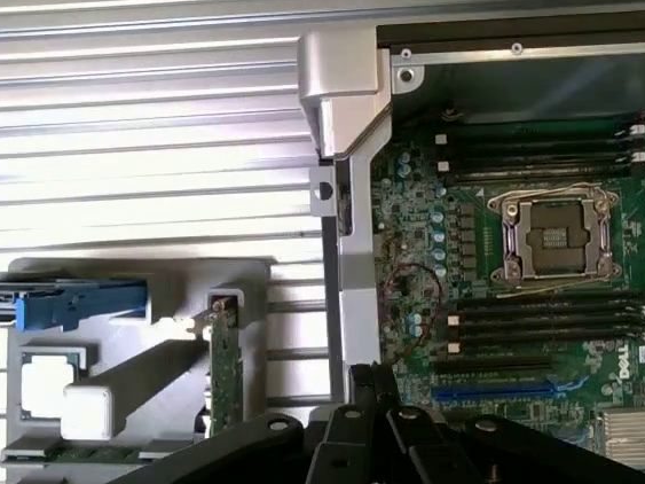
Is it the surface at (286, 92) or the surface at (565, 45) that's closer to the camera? surface at (565, 45)
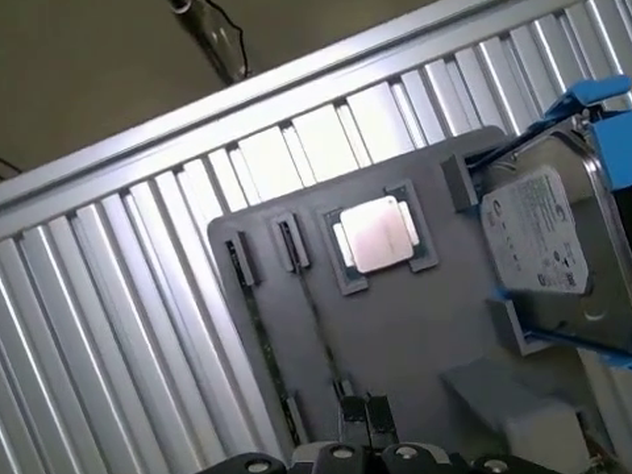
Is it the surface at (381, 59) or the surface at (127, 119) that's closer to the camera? surface at (381, 59)
